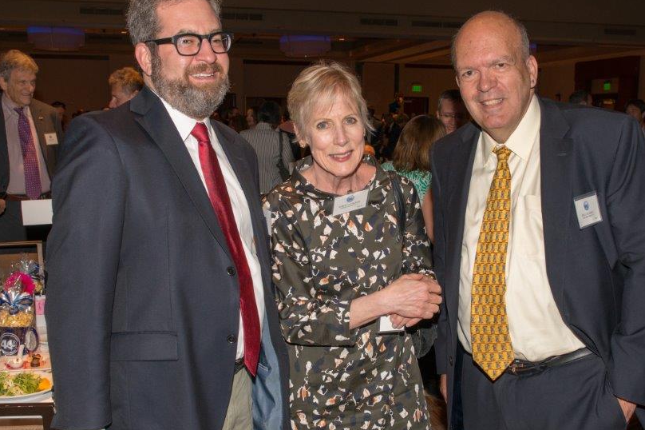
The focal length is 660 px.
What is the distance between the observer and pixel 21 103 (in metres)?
5.30

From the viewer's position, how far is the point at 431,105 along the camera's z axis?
2342 cm

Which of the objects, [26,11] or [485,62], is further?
[26,11]

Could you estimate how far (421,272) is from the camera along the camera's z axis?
82.9 inches

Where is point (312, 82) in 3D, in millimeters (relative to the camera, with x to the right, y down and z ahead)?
(-29, -402, 2030)

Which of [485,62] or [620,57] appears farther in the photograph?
[620,57]

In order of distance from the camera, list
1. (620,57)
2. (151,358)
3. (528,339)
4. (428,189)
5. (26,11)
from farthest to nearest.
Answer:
1. (620,57)
2. (26,11)
3. (428,189)
4. (528,339)
5. (151,358)

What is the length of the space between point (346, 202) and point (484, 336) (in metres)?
0.58

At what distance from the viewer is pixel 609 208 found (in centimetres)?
179

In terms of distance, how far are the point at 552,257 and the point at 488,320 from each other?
265 mm

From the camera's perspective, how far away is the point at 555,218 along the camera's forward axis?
1810 mm

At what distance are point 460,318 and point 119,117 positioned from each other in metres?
1.19

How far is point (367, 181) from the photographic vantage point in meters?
2.13

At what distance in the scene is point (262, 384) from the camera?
76.4 inches

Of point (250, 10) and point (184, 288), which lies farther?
point (250, 10)

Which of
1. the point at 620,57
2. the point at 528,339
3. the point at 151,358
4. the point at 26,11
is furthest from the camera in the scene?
the point at 620,57

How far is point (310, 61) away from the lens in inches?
892

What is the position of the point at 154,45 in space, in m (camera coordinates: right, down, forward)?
(-0.43, -0.43, 1.72)

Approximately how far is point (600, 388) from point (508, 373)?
26cm

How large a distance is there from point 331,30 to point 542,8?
4.40m

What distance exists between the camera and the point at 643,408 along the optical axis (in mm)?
1828

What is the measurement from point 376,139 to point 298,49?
2561mm

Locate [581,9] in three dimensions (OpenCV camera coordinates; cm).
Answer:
(542, -429, 1369)
